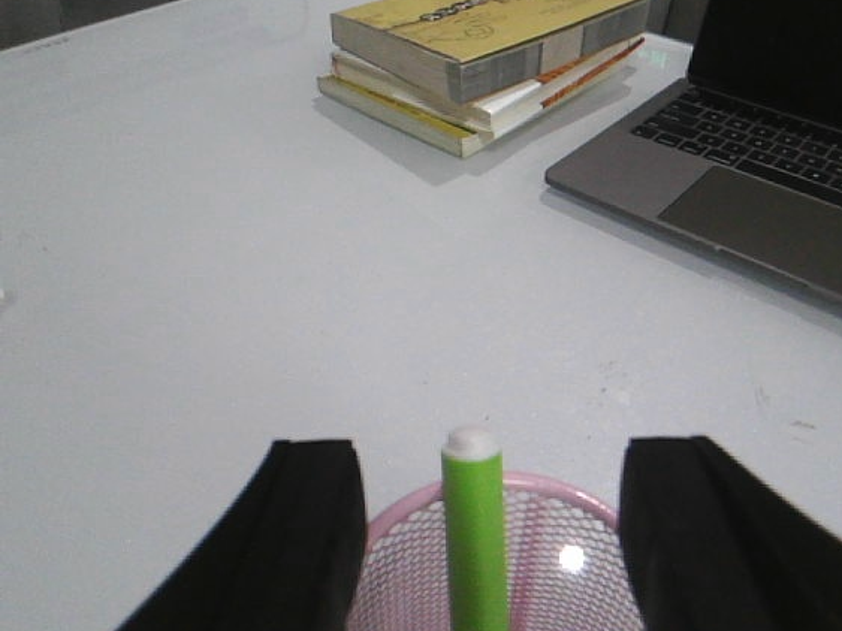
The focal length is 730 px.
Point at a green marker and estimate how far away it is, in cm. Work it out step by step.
Position in the image: (473, 491)
Endpoints: (447, 551), (504, 548)
Apparent span = √((504 − 447)² + (551 − 548)²) = 57 px
True span ≈ 1.3 cm
Distance = focal length × true span / apparent span = 730 × 1.3 / 57 = 16.6 cm
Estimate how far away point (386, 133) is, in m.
0.550
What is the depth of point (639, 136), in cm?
54.4
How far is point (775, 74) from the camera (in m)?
0.573
